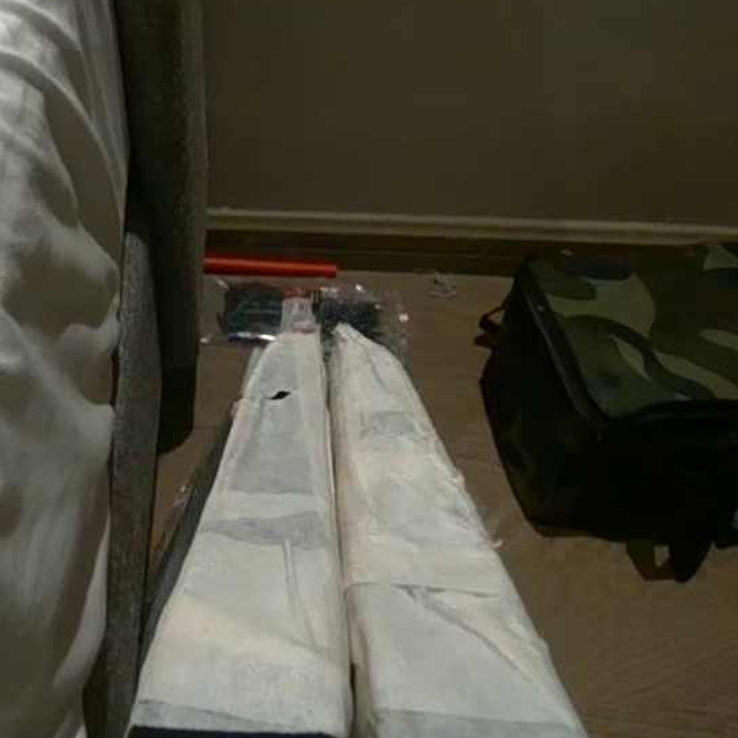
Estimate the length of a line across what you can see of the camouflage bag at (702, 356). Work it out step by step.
Actual size ≈ 28.1 cm
Endpoints: (666, 544), (725, 242)
Size in pixels = √((725 − 666)² + (544 − 242)²) = 308 px
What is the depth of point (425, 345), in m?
0.95
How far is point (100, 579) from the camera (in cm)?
41.5
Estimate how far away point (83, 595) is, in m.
0.38
